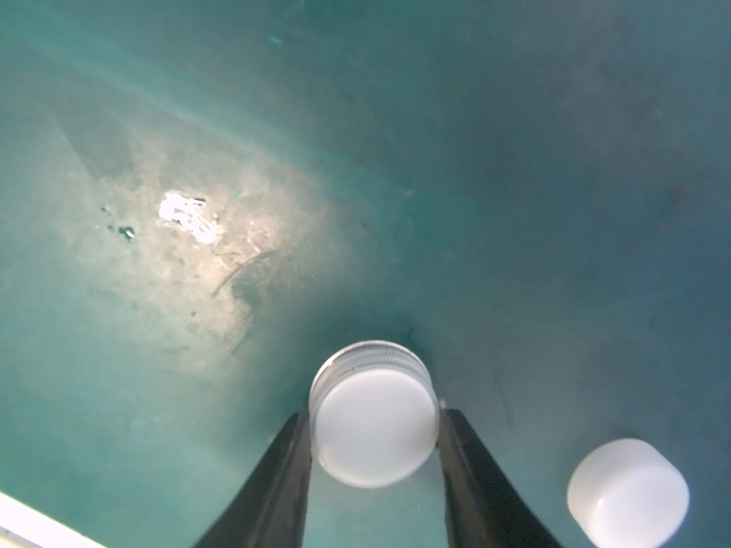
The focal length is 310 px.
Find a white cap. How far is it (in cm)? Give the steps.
Position in the image: (373, 404)
Endpoints: (310, 419), (438, 408)
Span in pixels = √((438 − 310)² + (419 − 408)²) = 128 px
Real span ≈ 3.7 cm
Depth = focal length × real span ÷ span in pixels = 310 × 3.7 ÷ 128 = 9.0 cm
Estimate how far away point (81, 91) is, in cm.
7.6
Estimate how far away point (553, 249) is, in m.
0.098
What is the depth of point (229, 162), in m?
0.083
